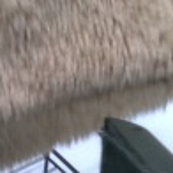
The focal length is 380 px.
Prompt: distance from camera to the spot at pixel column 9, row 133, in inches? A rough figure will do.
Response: 5 in

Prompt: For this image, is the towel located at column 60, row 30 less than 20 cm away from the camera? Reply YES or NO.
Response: YES

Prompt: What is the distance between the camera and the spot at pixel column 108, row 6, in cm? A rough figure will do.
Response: 13 cm

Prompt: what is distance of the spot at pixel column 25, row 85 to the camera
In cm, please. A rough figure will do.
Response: 12 cm

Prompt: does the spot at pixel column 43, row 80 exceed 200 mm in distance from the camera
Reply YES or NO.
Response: NO

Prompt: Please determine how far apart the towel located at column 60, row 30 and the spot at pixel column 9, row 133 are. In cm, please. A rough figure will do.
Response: 4 cm

